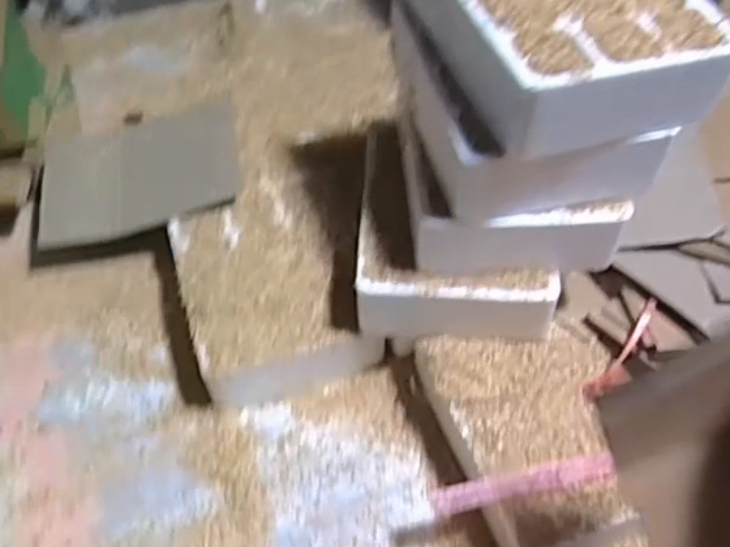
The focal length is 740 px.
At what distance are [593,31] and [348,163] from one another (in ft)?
1.27

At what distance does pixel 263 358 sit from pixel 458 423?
198 millimetres

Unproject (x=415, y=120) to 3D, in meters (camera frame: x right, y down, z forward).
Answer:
(0.046, -0.141, 0.691)

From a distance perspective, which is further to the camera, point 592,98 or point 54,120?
point 54,120

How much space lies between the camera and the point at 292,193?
0.86 m

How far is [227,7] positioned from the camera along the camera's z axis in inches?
48.36

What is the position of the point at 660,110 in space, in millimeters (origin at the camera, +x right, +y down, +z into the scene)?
(227, -125, 575)

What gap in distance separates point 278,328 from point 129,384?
0.583 feet

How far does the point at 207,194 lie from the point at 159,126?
0.470 ft

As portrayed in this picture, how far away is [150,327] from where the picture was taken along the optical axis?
32.42 inches

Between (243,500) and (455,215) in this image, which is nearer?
(455,215)

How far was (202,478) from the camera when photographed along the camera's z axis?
2.331 ft

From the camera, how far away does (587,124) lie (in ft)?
1.85

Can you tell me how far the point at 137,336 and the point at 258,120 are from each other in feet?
1.03

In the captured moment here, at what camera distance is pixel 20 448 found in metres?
0.73

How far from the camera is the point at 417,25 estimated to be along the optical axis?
0.68 metres

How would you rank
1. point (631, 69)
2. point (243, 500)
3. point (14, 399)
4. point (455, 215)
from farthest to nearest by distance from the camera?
point (14, 399), point (243, 500), point (455, 215), point (631, 69)

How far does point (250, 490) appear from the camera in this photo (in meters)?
0.70

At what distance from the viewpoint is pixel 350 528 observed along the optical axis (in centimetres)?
67.9

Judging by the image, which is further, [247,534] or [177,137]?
[177,137]

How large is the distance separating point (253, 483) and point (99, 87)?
24.83 inches

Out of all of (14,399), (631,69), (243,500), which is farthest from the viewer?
(14,399)

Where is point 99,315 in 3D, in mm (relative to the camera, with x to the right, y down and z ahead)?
(-298, 48, 838)
